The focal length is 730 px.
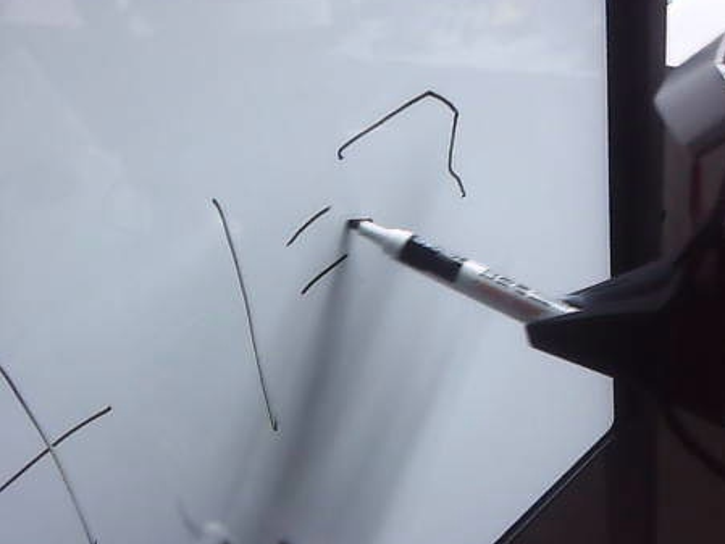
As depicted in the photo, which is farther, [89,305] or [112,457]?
[112,457]

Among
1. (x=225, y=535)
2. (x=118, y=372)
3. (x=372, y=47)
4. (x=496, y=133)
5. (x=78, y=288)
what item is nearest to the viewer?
(x=78, y=288)

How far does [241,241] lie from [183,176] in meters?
0.041

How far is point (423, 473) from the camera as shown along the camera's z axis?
45.3 cm

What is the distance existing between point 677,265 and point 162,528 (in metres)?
0.245

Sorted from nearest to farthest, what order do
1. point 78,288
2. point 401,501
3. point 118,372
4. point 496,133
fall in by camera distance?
point 78,288 < point 118,372 < point 496,133 < point 401,501

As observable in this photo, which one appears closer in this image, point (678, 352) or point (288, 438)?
point (678, 352)

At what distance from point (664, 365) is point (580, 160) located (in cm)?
21.0

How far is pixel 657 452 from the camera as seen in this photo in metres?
0.657

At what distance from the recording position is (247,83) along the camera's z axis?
0.285m

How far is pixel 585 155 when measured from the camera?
45.9 cm

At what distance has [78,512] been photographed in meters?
0.297

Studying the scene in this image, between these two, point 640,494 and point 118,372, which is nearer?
point 118,372

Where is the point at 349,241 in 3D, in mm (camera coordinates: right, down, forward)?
(-6, -15, 349)

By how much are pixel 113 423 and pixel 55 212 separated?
9.4 cm

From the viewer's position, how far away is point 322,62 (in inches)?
12.05

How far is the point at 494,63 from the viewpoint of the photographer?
0.377 m

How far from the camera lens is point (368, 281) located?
36.6 centimetres

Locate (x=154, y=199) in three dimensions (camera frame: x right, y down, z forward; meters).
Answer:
(-0.079, -0.028, 0.275)

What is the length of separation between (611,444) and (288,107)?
1.485ft

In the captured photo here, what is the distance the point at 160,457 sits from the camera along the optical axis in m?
0.316

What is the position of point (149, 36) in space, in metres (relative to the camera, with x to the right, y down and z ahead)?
(-0.074, -0.082, 0.254)

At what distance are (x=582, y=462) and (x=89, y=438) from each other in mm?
428
